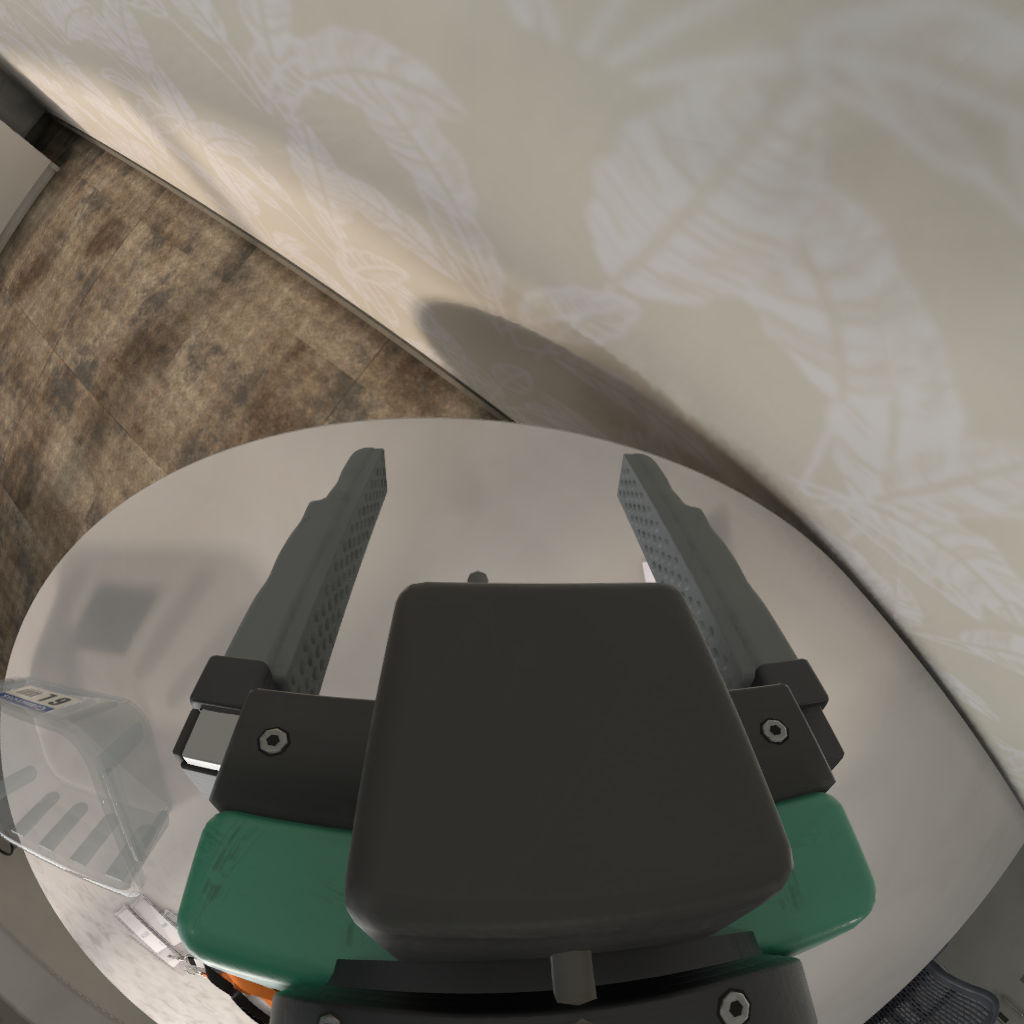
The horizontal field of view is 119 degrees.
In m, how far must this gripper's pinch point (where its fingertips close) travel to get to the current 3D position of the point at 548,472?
0.27

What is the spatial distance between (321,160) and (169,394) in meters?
0.99

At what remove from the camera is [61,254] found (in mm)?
1020

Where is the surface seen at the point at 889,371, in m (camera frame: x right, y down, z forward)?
(0.204, -0.076, 0.205)

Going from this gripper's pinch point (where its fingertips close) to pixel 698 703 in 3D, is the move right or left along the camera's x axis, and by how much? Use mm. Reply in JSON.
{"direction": "right", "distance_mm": 18}

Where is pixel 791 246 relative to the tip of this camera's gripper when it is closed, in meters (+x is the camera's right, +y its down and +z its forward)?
(0.138, -0.115, 0.020)

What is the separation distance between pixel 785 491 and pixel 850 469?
0.404 feet

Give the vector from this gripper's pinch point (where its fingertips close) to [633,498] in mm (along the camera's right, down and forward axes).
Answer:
(41, 10, -16)

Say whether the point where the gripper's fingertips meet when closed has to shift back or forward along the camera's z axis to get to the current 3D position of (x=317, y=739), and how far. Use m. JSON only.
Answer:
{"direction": "back", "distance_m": 0.113}

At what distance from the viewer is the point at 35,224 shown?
3.260ft

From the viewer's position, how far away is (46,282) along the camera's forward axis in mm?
1019

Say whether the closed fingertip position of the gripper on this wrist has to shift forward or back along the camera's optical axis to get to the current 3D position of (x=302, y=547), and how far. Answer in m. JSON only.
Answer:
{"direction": "back", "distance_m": 0.060}

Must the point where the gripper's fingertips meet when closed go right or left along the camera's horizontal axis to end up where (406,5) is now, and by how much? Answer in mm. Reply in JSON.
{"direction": "left", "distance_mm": 54}

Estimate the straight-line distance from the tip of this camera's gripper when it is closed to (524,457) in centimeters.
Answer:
26.2

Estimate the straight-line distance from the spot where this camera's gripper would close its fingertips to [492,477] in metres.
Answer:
0.26

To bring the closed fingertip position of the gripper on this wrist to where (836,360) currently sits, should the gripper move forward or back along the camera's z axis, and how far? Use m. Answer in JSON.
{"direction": "forward", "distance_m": 0.065}

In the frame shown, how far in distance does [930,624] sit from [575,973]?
59.9 cm

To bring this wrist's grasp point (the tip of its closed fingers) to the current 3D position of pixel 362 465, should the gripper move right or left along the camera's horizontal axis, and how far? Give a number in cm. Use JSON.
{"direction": "left", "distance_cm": 4.3}

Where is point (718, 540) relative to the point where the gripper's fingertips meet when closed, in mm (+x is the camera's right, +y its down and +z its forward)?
(56, 21, -49)

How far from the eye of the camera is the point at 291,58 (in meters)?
0.25
